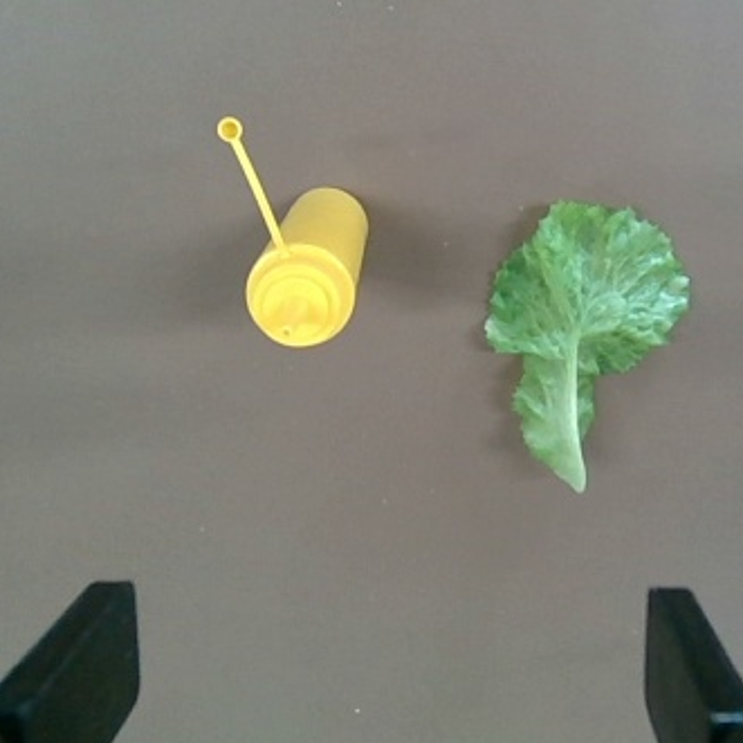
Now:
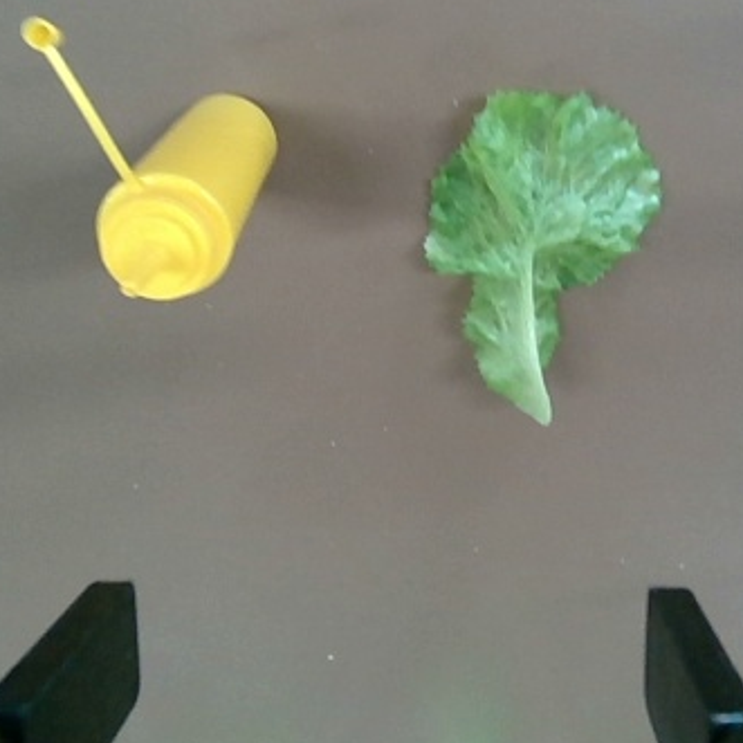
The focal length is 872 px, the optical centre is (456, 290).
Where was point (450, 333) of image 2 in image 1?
[499, 406]
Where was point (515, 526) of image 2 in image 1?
[540, 590]
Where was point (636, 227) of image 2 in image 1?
[666, 324]
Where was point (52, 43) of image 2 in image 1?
[238, 136]
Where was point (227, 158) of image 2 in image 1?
[344, 237]
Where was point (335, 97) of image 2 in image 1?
[421, 196]
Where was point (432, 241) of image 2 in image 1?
[491, 323]
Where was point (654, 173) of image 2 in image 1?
[684, 279]
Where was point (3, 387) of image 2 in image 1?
[99, 427]
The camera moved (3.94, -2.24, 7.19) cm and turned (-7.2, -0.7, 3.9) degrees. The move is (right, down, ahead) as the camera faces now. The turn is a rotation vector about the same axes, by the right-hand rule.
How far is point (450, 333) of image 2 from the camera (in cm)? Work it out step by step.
Same point in image 1: (499, 406)
Lens distortion: small
Corrected for the turn = (499, 406) rotated by (7.2, 0.7, -3.9) degrees = (513, 292)
Shift in x = 513 − 450 = 63 px
Pixels from centre = 513 − 456 = 57 px
Depth = (focal length × move right − pixels from centre × move ahead) ÷ shift = (872 × 3.94 − 57 × 7.19) ÷ 63 = (3435.68 − 409.83) ÷ 63 = 3025.85 ÷ 63 = 48.0 cm
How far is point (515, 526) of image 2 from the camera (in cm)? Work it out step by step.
Same point in image 1: (540, 590)
Lens distortion: small
Corrected for the turn = (540, 590) rotated by (7.2, 0.7, -3.9) degrees = (564, 466)
Shift in y = 466 − 526 = -60 px
Pixels from centre = 466 − 290 = 176 px
Depth = (focal length × move down − pixels from centre × move ahead) ÷ shift = (872 × (-2.24) − 176 × 7.19) ÷ (-60) = (-1953.28 − 1265.44) ÷ (-60) = -3218.72 ÷ (-60) = 53.6 cm
